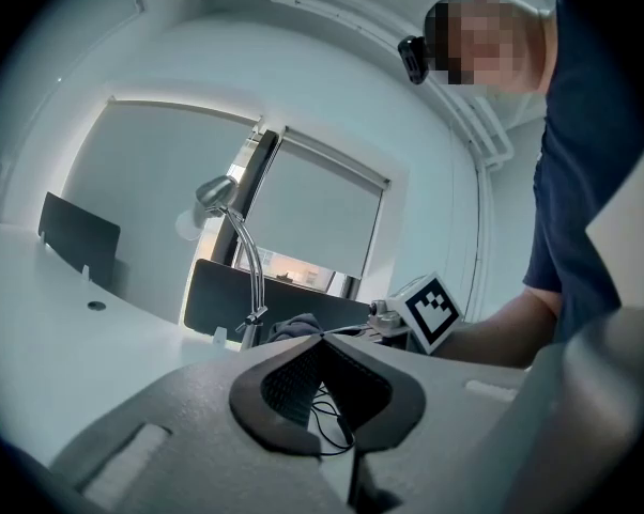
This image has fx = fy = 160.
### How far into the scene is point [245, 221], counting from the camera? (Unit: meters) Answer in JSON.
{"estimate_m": 0.730}

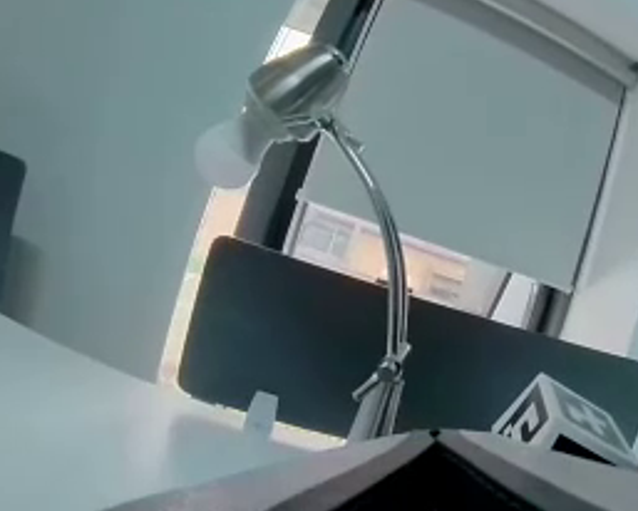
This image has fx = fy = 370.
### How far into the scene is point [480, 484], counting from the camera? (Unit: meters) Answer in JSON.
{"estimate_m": 0.076}

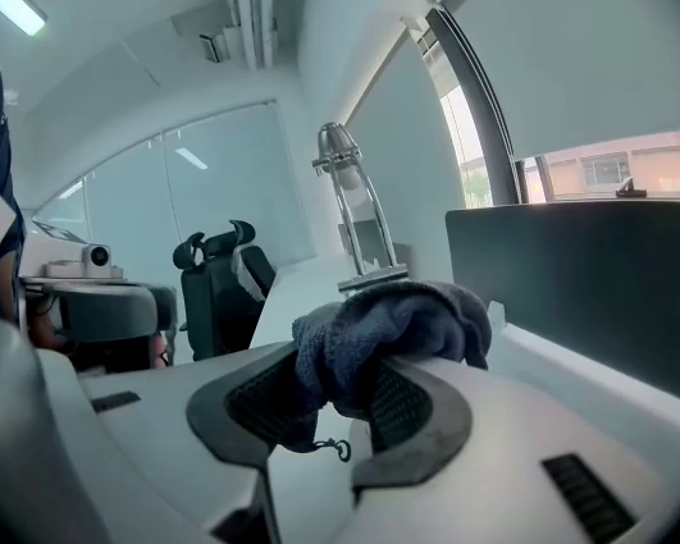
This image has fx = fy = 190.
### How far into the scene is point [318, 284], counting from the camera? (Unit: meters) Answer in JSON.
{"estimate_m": 0.989}

